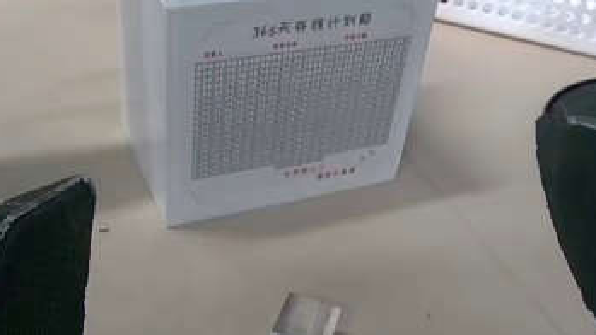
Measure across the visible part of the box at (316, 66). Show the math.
Physical span ≈ 18.7 cm
Edge pixels: (123, 78), (421, 61)
Span in the image = sqrt((421 - 123)^2 + (78 - 61)^2) = 298 px
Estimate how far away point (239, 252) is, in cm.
41.2
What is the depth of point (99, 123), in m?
0.498
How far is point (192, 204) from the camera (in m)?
0.404
